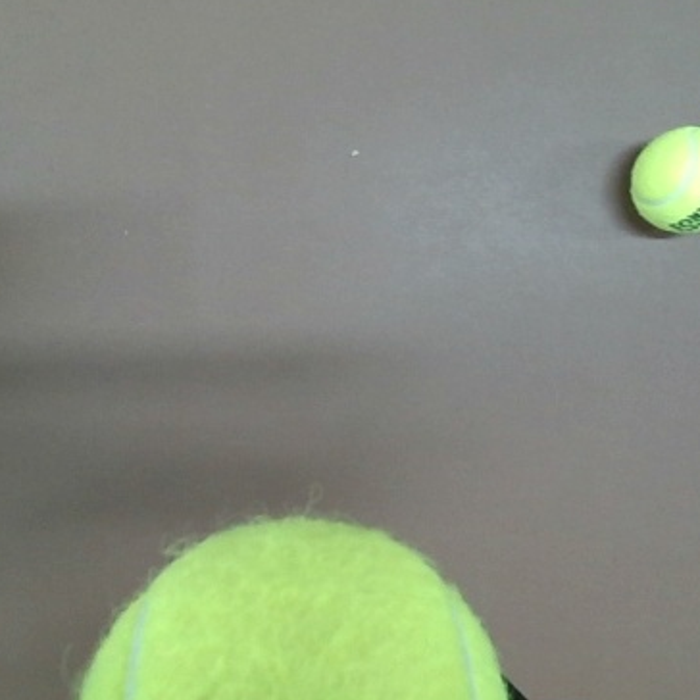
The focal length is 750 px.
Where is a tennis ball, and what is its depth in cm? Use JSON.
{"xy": [297, 685], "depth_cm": 9.8}
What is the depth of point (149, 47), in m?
0.513
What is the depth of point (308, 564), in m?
0.114
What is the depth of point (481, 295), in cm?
53.0
